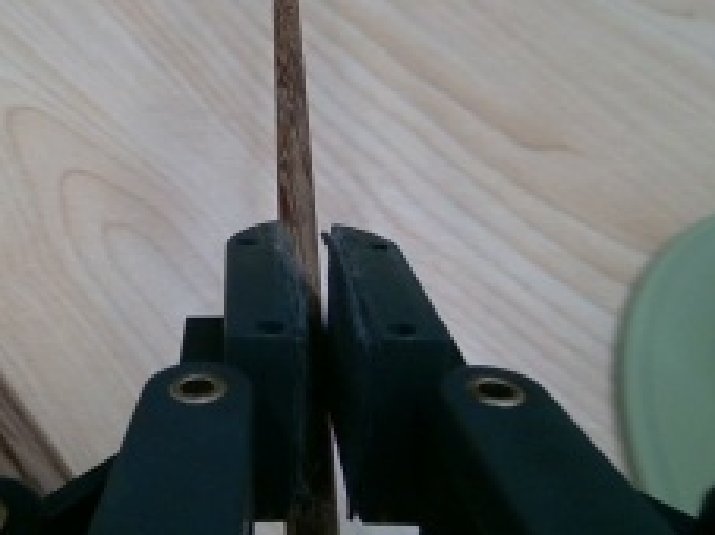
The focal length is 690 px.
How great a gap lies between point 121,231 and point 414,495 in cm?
11.7

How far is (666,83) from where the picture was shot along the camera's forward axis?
0.247 meters

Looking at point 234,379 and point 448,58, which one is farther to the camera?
point 448,58

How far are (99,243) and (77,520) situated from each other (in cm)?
11.5

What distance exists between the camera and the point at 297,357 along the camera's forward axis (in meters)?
0.081

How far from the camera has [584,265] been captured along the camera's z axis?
195 mm

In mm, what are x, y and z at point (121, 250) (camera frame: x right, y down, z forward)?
(-60, -4, 168)

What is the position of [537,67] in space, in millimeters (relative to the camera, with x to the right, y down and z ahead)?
(58, -67, 239)

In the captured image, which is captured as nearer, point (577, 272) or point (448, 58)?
point (577, 272)

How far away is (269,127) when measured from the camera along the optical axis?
0.201m

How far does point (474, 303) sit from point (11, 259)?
0.385 feet

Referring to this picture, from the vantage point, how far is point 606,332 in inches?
7.28

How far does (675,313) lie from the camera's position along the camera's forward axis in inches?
7.36

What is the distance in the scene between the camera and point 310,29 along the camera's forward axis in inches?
8.98

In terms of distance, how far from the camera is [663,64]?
0.253 metres

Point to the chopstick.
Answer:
(288,89)

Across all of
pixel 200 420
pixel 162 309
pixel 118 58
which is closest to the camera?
pixel 200 420

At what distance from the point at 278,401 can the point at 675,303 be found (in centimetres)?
14.0
